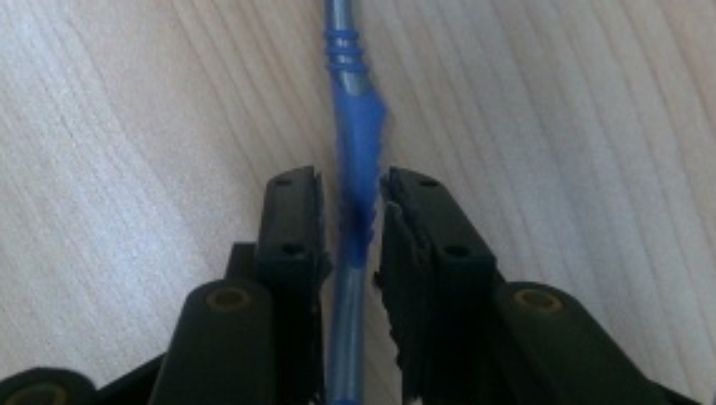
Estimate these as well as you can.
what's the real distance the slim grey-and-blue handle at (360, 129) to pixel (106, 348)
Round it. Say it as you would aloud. Three inches
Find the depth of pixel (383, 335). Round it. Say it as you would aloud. Five inches
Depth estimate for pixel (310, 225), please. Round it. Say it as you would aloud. Three inches
